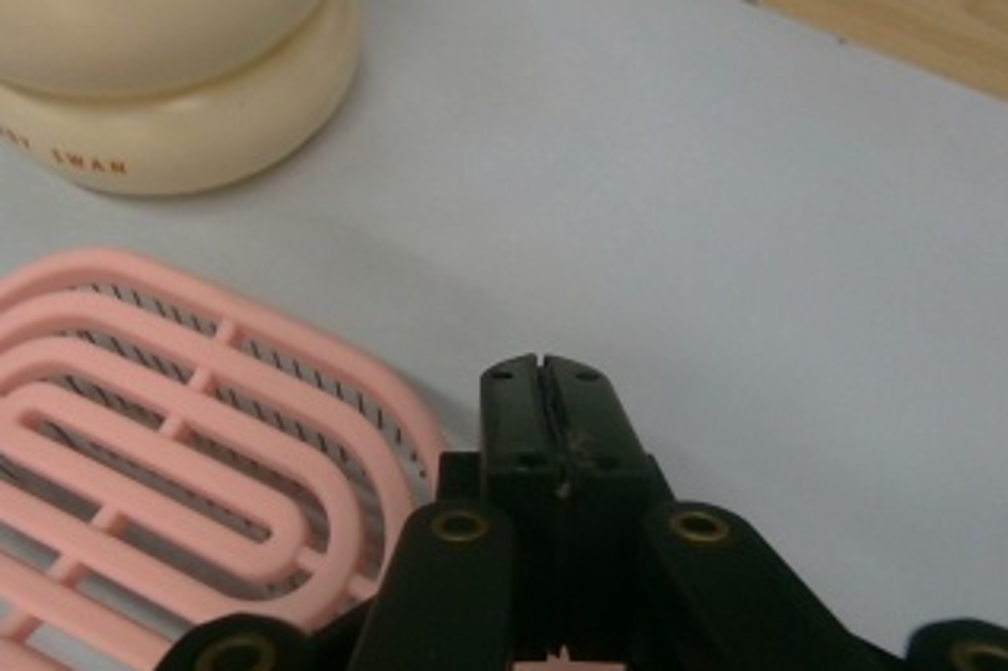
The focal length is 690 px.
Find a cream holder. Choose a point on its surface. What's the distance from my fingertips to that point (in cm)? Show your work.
Where the fingertips would meet: pixel (524, 421), depth: about 11.2 cm
Cream holder: pixel (182, 141), depth: about 16.0 cm
Ahead = object depth - fingertip depth = 16.0 - 11.2 = 4.8 cm
Right of the fingertips: about -7.6 cm
Down from the fingertips: about -6.2 cm
Straight-line distance = sqrt(ahead^2 + right^2 + down^2) = sqrt(4.8^2 + (-7.6)^2 + (-6.2)^2) = 10.9 cm
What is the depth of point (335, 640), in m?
0.06
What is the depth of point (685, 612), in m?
0.06
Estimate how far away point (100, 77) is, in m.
0.14
